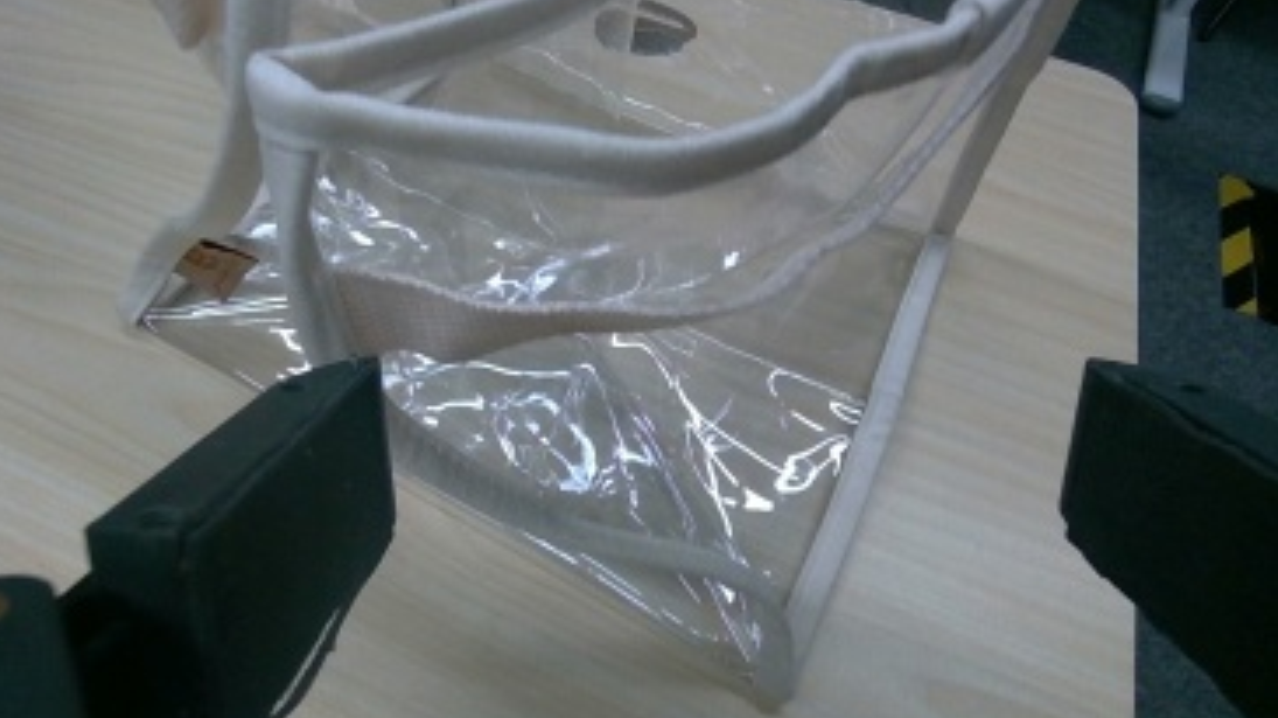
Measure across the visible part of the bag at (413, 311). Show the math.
Real size ≈ 28.9 cm
Endpoints: (124, 311), (926, 311)
Apparent size = 926 - 124 = 802 px
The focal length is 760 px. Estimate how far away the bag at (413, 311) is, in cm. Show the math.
Distance = focal length × real size / apparent size = 760 × 28.9 / 802 = 27.4 cm
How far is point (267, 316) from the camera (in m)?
0.26
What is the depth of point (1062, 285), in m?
0.31
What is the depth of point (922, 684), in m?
0.21
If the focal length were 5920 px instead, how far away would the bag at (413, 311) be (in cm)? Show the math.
Distance = focal length × real size / apparent size = 5920 × 28.9 / 802 = 213.3 cm
